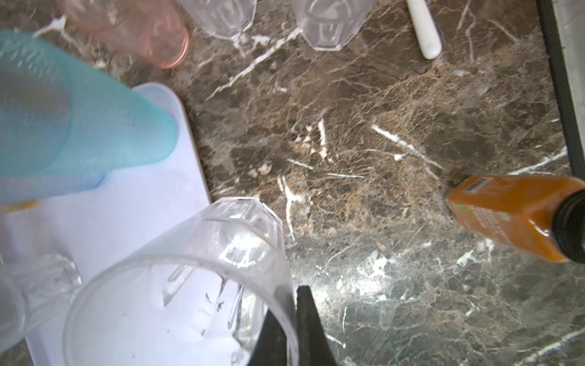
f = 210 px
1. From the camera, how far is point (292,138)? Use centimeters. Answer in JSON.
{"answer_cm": 22.6}
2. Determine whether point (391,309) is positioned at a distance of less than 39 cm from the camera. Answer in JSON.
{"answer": true}
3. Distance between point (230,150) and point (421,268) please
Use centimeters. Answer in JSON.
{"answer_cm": 24.2}
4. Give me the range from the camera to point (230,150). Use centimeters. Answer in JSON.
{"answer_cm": 23.2}
